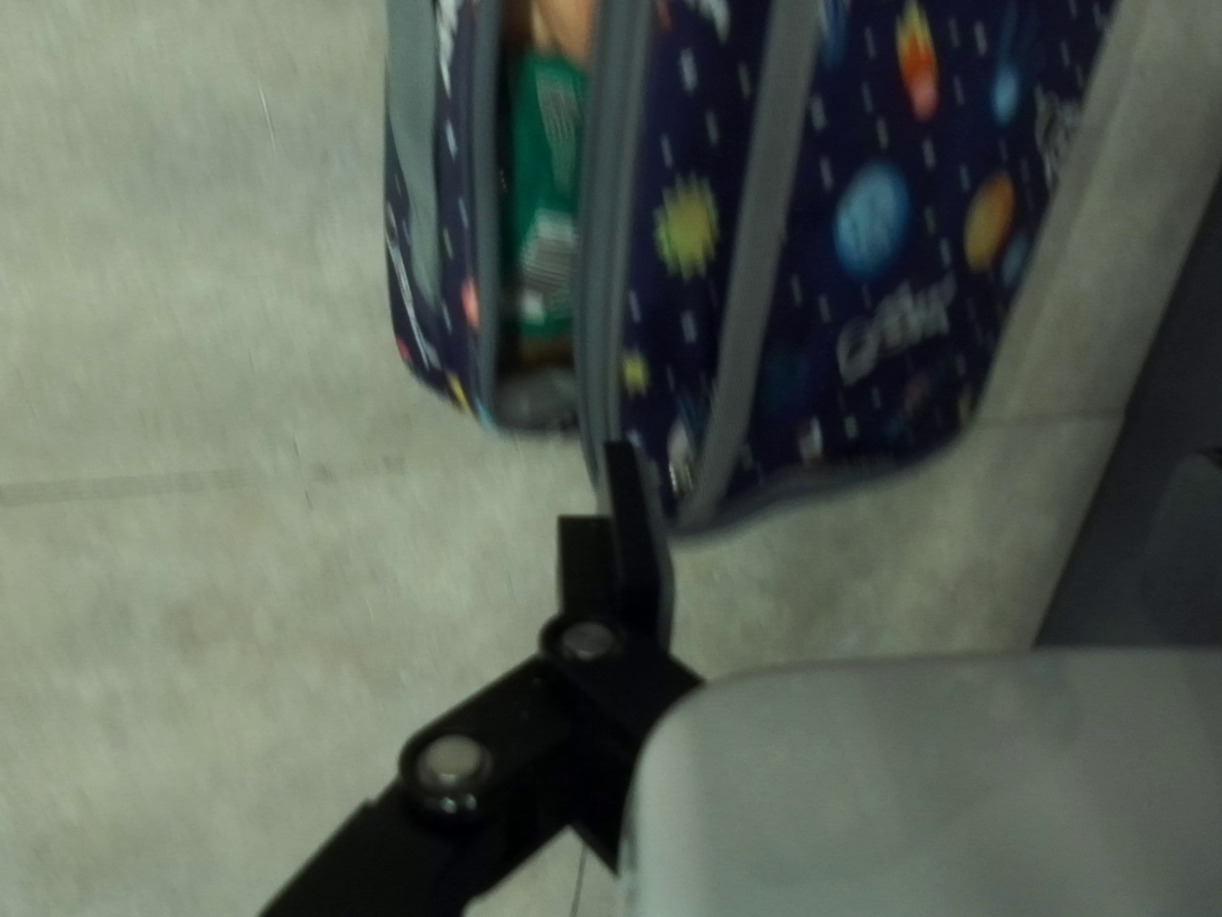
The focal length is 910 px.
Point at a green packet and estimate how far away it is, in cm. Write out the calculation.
Pixel: (549, 81)
Edge pixels: (536, 360), (548, 54)
Apparent span = √((548 - 536)² + (360 - 54)²) = 306 px
Physical span ≈ 7.5 cm
Depth = focal length · physical span / apparent span = 910 · 7.5 / 306 = 22.3 cm
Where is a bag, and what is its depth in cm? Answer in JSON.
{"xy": [832, 135], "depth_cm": 21.9}
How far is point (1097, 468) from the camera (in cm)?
51.5
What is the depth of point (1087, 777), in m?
0.071
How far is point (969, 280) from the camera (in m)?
0.267
